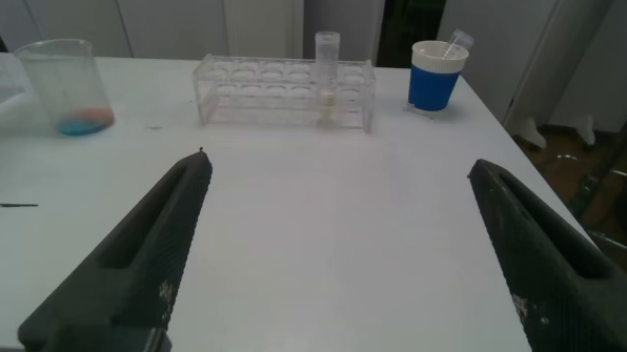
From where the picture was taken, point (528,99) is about 5.2 ft away.
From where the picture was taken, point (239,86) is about 1.5 ft away.
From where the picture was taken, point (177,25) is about 4.4 ft away.
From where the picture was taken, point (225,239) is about 1.1 ft away.
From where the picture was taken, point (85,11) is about 4.1 ft away.
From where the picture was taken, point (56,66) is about 1.3 ft away.
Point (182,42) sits 4.5 ft from the camera.
